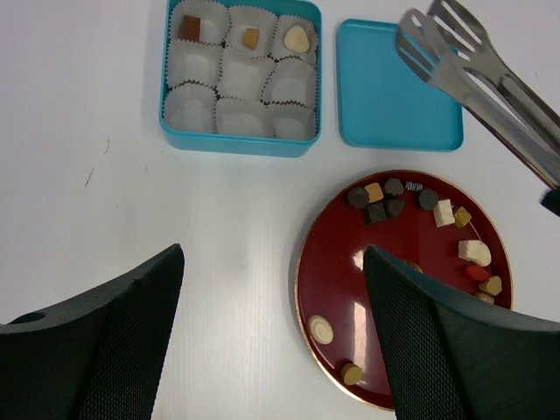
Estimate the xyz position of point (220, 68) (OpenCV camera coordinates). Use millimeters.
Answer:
(-75, -179, 428)

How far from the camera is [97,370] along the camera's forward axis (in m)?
0.079

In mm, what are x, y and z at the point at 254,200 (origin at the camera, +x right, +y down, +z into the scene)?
(-34, -14, 435)

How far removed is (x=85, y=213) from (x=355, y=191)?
32.7 cm

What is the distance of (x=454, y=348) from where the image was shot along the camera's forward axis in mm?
75

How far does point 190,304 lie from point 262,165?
19.3 cm

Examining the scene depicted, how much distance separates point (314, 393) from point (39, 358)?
42.0cm

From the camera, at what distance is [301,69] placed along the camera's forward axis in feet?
1.454

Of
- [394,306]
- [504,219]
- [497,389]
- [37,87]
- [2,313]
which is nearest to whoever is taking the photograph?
[497,389]

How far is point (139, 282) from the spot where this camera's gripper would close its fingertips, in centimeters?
6.1

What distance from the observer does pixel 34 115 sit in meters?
0.399

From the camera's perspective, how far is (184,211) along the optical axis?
0.417 meters

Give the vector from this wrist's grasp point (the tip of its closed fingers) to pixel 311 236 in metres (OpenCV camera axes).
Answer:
(0.041, 0.012, 0.276)

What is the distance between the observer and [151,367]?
0.112 meters

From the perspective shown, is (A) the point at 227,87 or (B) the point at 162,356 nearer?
(B) the point at 162,356

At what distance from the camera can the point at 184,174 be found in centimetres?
42.2

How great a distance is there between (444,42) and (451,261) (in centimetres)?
31.5

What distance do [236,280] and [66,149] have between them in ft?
0.835

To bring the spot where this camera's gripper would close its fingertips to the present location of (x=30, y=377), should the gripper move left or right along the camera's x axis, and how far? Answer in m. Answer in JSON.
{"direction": "left", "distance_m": 0.040}

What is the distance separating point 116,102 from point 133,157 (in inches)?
2.79

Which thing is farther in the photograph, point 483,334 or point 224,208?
point 224,208

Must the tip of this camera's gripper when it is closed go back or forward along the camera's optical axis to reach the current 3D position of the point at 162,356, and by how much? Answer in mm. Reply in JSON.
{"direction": "back", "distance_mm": 26}

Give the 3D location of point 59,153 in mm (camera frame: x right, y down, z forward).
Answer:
(-260, -68, 399)

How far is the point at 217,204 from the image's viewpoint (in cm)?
42.6

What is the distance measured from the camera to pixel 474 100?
244 mm

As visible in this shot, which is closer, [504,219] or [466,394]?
[466,394]

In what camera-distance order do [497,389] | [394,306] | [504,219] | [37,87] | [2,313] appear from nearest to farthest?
[497,389] → [394,306] → [2,313] → [37,87] → [504,219]
